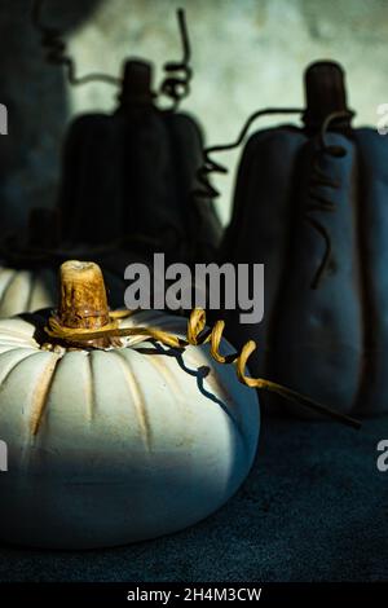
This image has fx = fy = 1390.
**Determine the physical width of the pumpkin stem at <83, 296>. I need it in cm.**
About 2 cm, judging by the image.

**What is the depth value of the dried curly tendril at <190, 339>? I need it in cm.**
The camera is 66 cm from the dried curly tendril at <190, 339>.

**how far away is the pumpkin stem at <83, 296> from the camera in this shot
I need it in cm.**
About 67 cm from the camera.

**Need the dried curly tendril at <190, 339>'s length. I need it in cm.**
Roughly 16 cm.

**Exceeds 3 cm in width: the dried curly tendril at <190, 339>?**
No.

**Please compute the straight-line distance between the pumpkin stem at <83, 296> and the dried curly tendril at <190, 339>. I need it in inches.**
It comes to 2 in.

